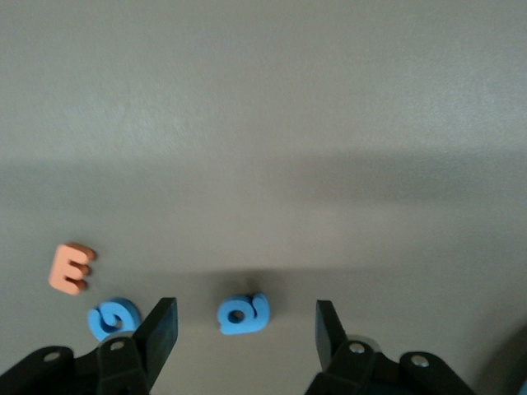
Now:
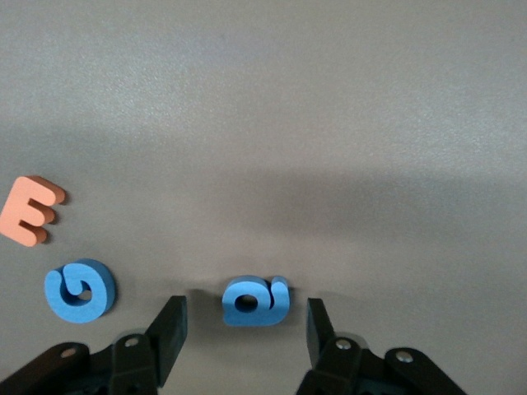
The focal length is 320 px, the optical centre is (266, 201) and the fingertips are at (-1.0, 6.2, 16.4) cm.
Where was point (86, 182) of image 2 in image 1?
[107, 239]
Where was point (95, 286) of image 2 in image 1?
[124, 317]
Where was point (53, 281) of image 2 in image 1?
[93, 317]
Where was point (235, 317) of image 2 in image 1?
[229, 327]
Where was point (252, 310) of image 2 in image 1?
[241, 321]
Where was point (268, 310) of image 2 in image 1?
[253, 320]
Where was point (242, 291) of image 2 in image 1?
[231, 308]
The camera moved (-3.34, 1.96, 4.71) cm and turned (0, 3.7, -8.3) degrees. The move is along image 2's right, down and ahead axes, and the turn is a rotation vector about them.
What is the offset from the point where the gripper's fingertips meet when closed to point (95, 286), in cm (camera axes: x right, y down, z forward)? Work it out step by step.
Same point in image 1: (124, 317)
Lens distortion: small, but the parallax is too slight for a reliable depth
Estimated depth ~ 15.6 cm
Right of the camera = (x - centre x) * depth / focal length = (95 - 266) * 15.6 / 320 = -8.3 cm
Down from the camera = (y - centre y) * depth / focal length = (286 - 201) * 15.6 / 320 = 4.1 cm
From the fingertips = (right, down, depth) - fingertips = (-8.3, 4.1, 15.6) - (-1.0, 6.2, 16.4) = (-7.3, -2.1, -0.8) cm
Between the fingers? no
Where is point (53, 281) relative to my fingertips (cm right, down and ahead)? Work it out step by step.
Same point in image 1: (93, 317)
Lens distortion: small
Without the rotation = (93, 317) rotated by (0, -3.7, 8.3) degrees = (50, 293)
Shift in y = 293 - 281 = 12 px
Pixels from centre = 293 - 201 = 92 px
Depth = (focal length * move down - pixels from centre * move ahead) / shift = (320 * 1.96 - 92 * 4.71) / 12 = (627.2 - 433.32) / 12 = 193.88 / 12 = 16.2 cm
Right of the camera = (x - centre x) * depth / focal length = (53 - 266) * 16.2 / 320 = -10.8 cm
Down from the camera = (y - centre y) * depth / focal length = (281 - 201) * 16.2 / 320 = 4.0 cm
From the fingertips = (right, down, depth) - fingertips = (-10.8, 4.0, 16.2) - (-1.0, 6.2, 16.4) = (-9.8, -2.2, -0.2) cm
Between the fingers? no
